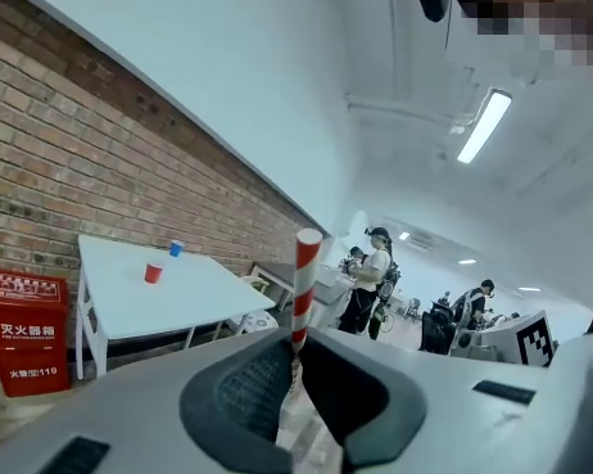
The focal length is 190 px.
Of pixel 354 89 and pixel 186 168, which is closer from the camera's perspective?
pixel 186 168

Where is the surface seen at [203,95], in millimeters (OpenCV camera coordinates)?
(-435, -660, 738)

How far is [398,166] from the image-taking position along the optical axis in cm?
336.9

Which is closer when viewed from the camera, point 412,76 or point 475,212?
point 412,76

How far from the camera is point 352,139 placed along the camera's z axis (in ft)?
8.671

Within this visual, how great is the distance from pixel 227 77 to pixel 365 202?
130.32 inches

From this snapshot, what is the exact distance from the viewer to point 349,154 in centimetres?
279.2

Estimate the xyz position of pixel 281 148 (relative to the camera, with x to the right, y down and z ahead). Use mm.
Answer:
(-114, -680, 1407)

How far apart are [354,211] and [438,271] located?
117.42 inches

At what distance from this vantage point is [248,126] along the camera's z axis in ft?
3.444

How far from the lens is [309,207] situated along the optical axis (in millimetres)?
2248

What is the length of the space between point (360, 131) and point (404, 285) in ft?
13.397

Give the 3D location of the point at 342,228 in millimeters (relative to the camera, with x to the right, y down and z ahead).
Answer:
(907, -179, 3799)

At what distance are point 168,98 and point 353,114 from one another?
2.406 metres

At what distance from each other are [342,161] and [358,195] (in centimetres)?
127.3

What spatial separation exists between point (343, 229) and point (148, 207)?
340.6 cm

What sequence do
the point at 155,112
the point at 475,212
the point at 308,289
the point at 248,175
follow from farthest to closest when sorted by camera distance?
the point at 475,212, the point at 248,175, the point at 155,112, the point at 308,289

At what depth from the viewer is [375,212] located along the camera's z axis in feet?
11.646

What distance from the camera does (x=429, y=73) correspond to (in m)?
1.449

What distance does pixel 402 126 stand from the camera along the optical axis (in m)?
2.401

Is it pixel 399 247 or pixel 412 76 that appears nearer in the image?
pixel 412 76

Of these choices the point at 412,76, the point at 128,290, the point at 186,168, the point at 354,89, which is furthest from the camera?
the point at 354,89

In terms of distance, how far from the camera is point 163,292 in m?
0.636
